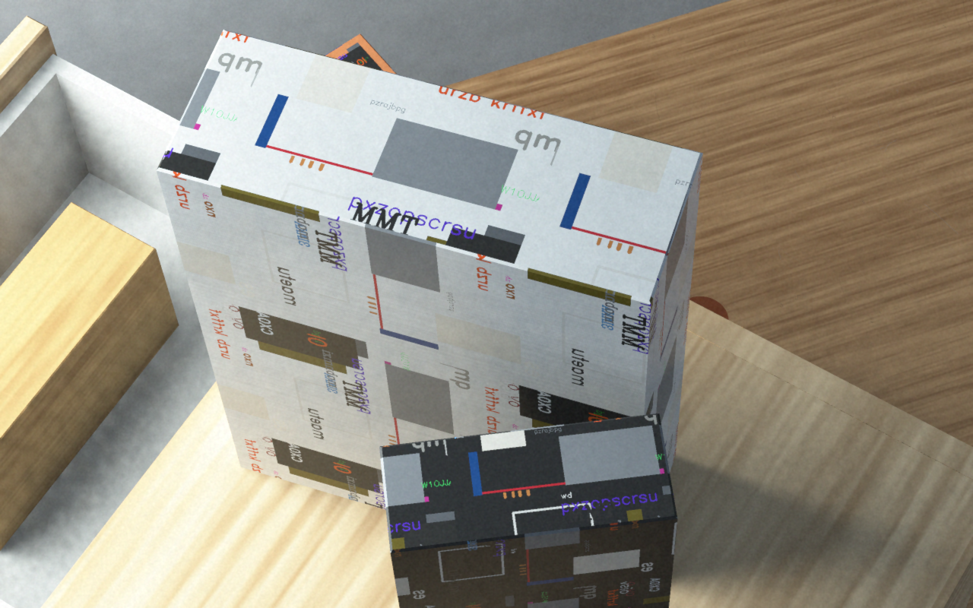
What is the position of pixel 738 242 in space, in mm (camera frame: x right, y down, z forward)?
(153, -37, 1400)

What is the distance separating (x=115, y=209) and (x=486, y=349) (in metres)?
0.407

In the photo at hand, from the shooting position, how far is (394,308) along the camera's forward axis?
75.6 centimetres

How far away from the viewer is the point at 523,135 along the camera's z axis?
0.730 metres

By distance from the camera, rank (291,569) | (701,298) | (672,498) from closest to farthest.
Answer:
(672,498) < (291,569) < (701,298)

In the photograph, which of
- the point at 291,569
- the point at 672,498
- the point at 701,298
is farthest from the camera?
the point at 701,298

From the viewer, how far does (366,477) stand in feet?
2.899

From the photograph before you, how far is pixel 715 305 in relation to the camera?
1.236 m

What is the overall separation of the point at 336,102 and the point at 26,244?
41.2cm

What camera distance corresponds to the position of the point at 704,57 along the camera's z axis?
1.469m

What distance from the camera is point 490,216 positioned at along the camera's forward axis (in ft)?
2.347

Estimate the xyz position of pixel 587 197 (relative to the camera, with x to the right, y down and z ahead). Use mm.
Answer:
(32, -33, 718)

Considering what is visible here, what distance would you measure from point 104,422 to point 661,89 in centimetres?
52.6

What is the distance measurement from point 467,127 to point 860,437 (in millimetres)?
263

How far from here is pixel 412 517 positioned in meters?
0.716

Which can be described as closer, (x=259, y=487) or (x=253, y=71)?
(x=253, y=71)

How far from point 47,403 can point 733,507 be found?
30.8 cm

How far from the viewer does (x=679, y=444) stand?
3.004ft

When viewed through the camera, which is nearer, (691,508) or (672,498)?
(672,498)

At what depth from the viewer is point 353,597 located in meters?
0.887

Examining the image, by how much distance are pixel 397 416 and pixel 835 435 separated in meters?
0.193

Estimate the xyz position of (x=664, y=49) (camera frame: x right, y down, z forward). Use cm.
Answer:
(11.4, -16.3, 147.4)

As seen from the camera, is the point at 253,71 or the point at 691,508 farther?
the point at 691,508
